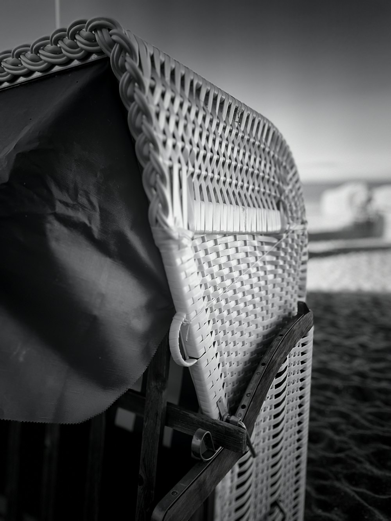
- sensor-to-wooden slat near (191, 422) distance (cm): 113.8
- measured depth of the metal buckle near (202, 445) (cm): 106.6
- the point at (10, 233) distance to camera (cm): 90.7
